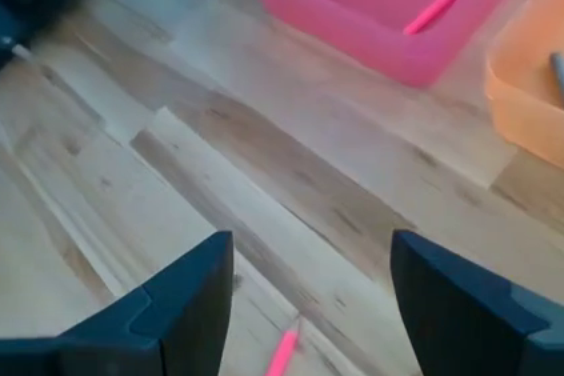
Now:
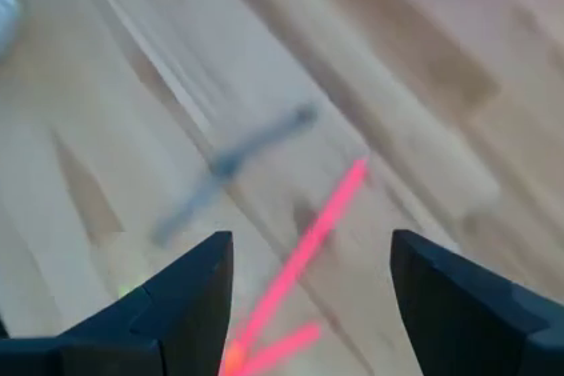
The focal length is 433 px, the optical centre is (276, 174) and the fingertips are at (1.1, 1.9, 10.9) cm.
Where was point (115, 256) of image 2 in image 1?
out of view
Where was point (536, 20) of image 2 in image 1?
[434, 157]
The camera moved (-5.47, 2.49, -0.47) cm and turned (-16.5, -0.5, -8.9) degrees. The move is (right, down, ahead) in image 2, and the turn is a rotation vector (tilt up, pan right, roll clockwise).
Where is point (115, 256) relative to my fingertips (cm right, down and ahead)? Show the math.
Match in image 1: out of view, so can't triangulate
Depth by eye ≈ 33.1 cm
Right of the camera = (x − centre x) × depth / focal length = (115 − 276) × 33.1 / 433 = -12.3 cm
Down from the camera = (y − centre y) × depth / focal length = (256 − 174) × 33.1 / 433 = 6.3 cm
From the fingertips = (right, down, depth) − fingertips = (-12.3, 6.3, 33.1) − (1.1, 1.9, 10.9) = (-13.4, 4.4, 22.2) cm
Between the fingers? no
